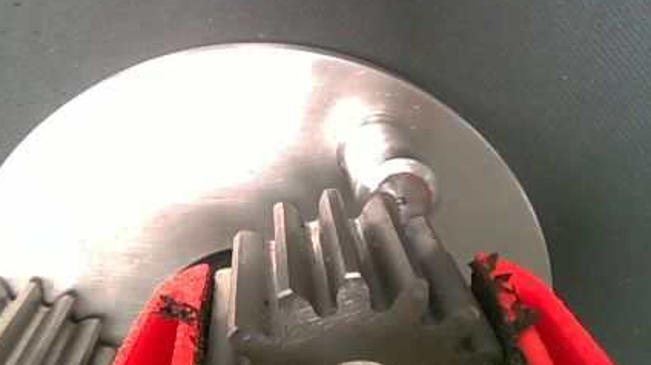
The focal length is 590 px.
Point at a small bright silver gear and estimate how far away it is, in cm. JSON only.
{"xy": [353, 339], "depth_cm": 7.6}
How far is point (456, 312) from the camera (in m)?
0.076
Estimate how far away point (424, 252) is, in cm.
8.7
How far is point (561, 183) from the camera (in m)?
0.137
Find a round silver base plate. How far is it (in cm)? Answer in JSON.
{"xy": [138, 181], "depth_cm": 12.7}
